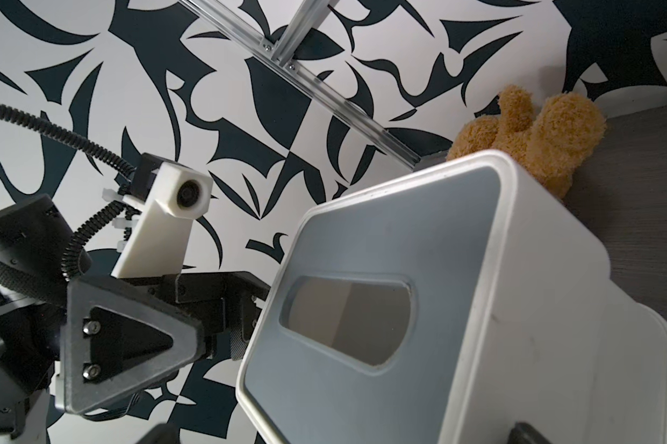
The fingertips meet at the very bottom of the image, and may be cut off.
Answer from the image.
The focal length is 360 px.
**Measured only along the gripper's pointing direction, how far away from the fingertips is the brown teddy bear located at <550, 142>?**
Around 13.7 inches forward.

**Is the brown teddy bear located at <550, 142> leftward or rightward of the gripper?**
Pretty sure it's right.

